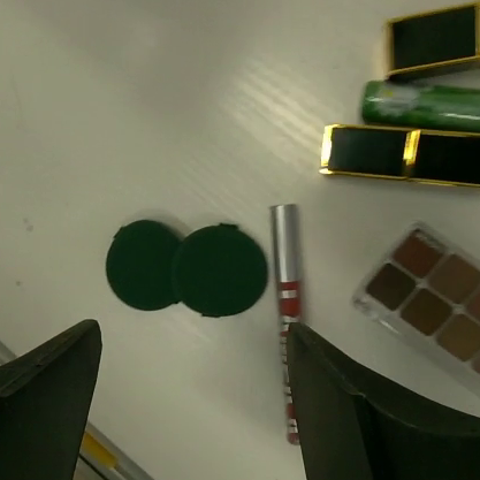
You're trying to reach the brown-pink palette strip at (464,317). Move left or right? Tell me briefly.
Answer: right
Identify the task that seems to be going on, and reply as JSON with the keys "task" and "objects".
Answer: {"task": "picking up or sorting cosmetics on a table", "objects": "makeup items"}
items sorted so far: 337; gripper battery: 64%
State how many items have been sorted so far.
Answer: 337 items
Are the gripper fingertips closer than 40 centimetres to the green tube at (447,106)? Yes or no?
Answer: yes
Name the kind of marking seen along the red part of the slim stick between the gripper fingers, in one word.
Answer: Lettering
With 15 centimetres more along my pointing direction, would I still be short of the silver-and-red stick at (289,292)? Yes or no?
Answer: no
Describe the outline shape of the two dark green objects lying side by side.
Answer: Round, like discs
